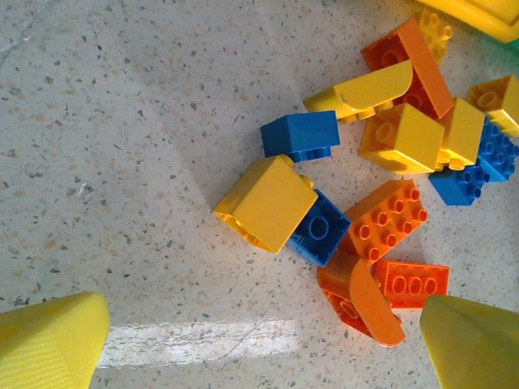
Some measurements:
Moving right, would the gripper be retreating from the blue brick located at (305,137)? (Y/N) -> N
With respect to the yellow brick located at (268,203), is the orange brick located at (408,283) on the right or the left as seen in the photo? -> right
The blue brick located at (305,137) stays where it is. Does the orange brick located at (408,283) need to move up or down in the image to get there? -> up
As the frame is displayed, does the blue brick located at (305,137) sit down or up from the yellow brick located at (268,203)? -> up
